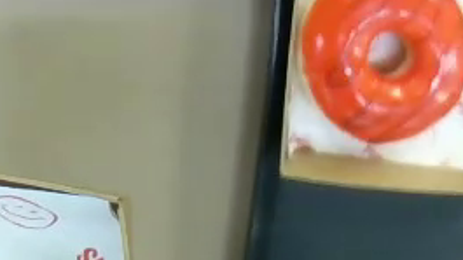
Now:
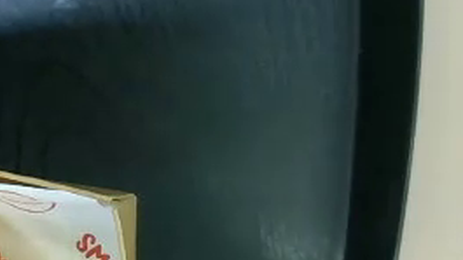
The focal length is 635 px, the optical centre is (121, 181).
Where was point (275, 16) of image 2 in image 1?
out of view
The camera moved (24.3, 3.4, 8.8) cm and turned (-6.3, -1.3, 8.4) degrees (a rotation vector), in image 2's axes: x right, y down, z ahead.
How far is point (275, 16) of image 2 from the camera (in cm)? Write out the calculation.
In image 1: out of view, so can't triangulate
Depth ≈ 25.9 cm
